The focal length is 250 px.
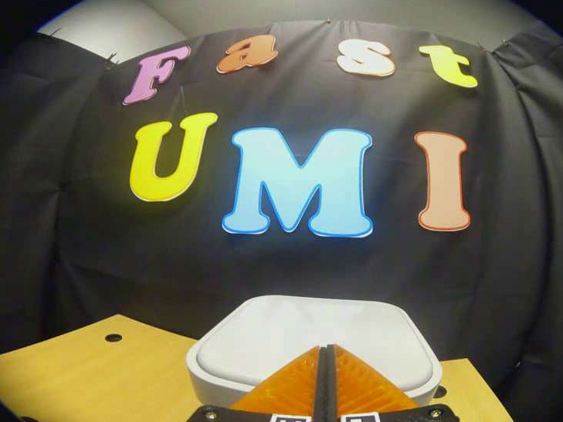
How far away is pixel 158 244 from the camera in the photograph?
657 mm

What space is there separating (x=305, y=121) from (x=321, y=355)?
628mm

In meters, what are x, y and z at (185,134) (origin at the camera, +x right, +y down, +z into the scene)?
(-0.299, -0.267, 0.682)

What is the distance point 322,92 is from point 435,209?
0.48 m

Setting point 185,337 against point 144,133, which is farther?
point 144,133

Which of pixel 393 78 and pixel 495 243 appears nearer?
pixel 495 243

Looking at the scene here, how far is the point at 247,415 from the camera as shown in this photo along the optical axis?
2.29 inches

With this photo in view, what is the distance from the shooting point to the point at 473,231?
1.663 feet

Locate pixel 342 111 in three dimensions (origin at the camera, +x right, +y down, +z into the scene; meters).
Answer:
(0.152, -0.315, 0.615)

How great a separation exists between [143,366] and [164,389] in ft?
0.34

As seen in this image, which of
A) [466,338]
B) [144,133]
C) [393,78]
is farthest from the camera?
[144,133]

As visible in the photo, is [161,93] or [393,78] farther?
[161,93]

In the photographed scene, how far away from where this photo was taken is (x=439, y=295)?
50.4cm

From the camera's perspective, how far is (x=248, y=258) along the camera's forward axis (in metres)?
0.60

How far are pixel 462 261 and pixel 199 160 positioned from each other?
2.568 feet

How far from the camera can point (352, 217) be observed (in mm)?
566

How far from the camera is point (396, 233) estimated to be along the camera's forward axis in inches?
21.54

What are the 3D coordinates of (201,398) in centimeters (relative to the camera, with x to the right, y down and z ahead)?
(-7.3, 15.5, 12.9)

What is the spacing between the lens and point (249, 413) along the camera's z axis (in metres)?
0.06

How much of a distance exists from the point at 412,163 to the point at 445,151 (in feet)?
0.39

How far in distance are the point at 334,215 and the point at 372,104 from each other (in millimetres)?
381

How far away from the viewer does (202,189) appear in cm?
65.0

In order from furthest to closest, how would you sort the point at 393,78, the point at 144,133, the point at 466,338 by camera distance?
the point at 144,133
the point at 393,78
the point at 466,338
